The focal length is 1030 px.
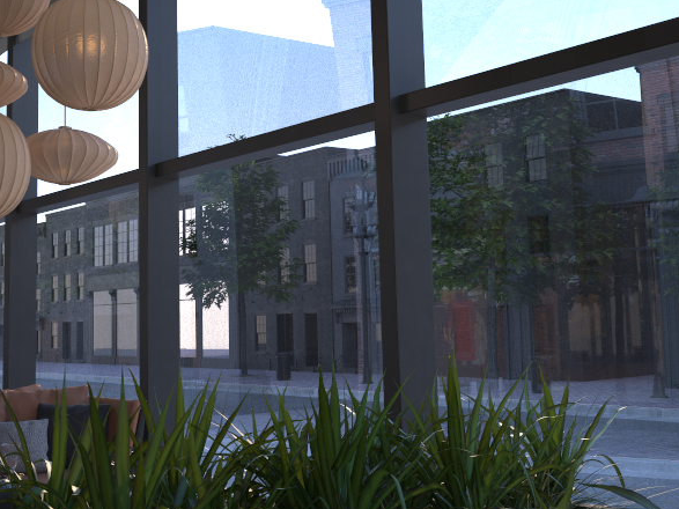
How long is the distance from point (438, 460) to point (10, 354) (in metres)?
5.15

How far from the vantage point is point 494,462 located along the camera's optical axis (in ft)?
8.86

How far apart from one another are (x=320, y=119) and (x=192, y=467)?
246 centimetres

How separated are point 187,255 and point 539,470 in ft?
11.0

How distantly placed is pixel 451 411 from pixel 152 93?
12.0 feet

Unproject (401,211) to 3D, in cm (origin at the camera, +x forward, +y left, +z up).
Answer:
(409, -25, 17)

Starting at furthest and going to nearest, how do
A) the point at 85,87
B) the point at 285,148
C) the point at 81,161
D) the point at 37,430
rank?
the point at 37,430
the point at 285,148
the point at 81,161
the point at 85,87

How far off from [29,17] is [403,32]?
1594 millimetres

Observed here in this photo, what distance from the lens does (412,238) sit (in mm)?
4118

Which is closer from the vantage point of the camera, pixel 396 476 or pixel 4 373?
pixel 396 476

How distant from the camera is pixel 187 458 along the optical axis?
2631 millimetres

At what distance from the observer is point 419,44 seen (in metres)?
4.22

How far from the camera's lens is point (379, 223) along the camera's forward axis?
4.13 metres

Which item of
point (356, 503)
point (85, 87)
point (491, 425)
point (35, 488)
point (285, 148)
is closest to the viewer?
point (35, 488)

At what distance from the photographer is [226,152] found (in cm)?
516

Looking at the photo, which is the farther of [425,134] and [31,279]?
[31,279]

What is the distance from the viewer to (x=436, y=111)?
4.09m

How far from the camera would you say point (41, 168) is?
442 cm

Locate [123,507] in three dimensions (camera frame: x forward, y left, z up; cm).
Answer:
(214, 44, -51)

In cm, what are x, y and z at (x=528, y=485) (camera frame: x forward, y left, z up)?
(299, -54, -66)

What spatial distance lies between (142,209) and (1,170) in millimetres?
1780

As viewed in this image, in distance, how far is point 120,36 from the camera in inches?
158

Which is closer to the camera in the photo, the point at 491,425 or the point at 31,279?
the point at 491,425
